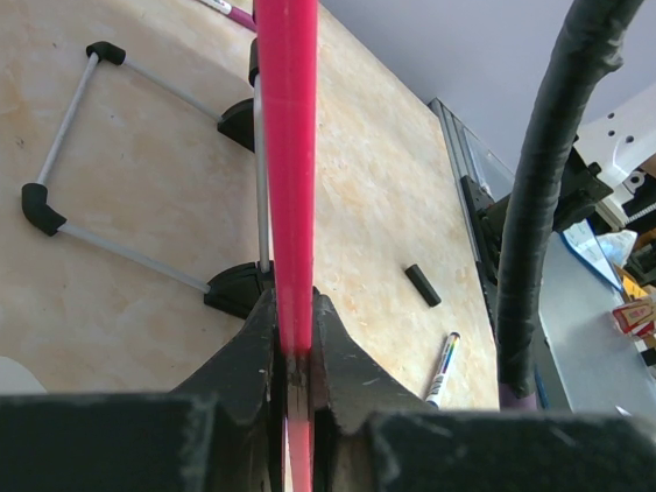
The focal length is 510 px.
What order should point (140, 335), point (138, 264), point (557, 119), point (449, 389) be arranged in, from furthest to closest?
point (449, 389) → point (138, 264) → point (140, 335) → point (557, 119)

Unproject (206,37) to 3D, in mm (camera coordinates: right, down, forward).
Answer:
(-106, -181, 428)

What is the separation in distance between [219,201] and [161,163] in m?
0.044

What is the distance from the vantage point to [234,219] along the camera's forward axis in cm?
32.6

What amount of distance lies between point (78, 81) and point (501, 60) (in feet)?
2.395

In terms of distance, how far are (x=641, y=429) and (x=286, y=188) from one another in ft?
0.180

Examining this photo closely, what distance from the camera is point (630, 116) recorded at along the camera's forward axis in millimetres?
555

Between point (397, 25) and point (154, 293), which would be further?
point (397, 25)

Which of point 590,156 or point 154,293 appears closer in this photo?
point 154,293

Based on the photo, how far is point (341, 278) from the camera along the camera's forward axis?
383 millimetres

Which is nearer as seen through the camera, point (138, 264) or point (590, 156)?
point (138, 264)

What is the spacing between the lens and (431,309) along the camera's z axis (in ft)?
1.512

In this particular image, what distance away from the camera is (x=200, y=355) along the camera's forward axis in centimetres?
25.1

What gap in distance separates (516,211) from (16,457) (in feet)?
0.303

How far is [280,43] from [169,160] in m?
0.268

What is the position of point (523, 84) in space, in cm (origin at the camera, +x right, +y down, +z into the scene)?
(33.0, -27.4, 86.9)

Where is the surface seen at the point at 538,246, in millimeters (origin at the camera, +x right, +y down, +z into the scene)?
(42, 0, 102)

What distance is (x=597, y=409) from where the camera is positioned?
24.21 inches

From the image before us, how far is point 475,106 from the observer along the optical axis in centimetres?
89.9

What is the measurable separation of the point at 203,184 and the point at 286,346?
23.4 cm

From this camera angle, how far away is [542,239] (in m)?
0.102

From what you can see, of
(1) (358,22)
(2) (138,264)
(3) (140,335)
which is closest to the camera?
(3) (140,335)

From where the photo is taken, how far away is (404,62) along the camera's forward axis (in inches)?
33.00
